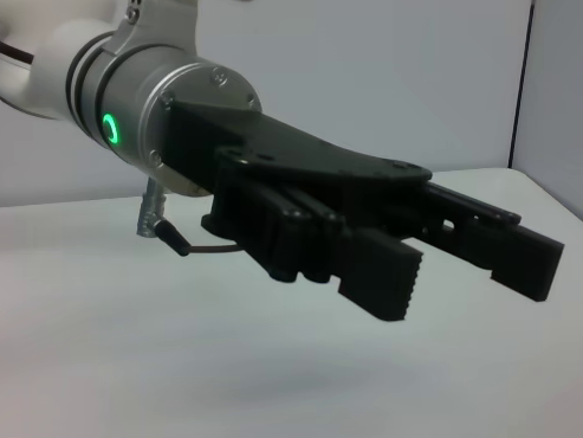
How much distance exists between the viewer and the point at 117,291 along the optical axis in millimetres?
601

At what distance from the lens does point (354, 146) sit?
0.793 m

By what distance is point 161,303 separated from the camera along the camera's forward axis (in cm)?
58.6

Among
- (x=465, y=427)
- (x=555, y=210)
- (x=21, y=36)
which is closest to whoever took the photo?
(x=21, y=36)

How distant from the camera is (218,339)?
1.783 ft

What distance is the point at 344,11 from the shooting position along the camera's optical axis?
71.7cm

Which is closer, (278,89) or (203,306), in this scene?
(203,306)

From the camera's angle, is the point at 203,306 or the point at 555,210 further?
the point at 555,210

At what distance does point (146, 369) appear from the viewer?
51.3cm

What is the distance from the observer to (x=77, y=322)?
56.4 centimetres

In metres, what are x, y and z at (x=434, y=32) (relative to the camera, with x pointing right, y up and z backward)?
(0.150, 0.195, -0.744)

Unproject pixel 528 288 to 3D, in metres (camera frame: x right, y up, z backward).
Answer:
(0.089, -0.026, -0.268)

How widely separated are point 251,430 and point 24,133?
415 millimetres

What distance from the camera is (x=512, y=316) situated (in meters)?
0.564

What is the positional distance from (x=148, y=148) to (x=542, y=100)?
0.575 meters

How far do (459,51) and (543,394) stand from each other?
40.6 cm

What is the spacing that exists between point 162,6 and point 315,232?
146mm

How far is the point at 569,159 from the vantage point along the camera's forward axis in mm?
725

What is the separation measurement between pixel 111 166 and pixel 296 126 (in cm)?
19.7

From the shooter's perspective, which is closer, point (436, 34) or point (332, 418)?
point (332, 418)

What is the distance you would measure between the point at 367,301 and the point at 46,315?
0.418m

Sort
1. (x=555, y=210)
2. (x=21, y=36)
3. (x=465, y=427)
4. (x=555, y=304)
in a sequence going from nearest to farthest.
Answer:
(x=21, y=36) → (x=465, y=427) → (x=555, y=304) → (x=555, y=210)

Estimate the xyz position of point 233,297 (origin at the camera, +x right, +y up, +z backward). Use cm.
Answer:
(-4.8, -6.5, -59.3)
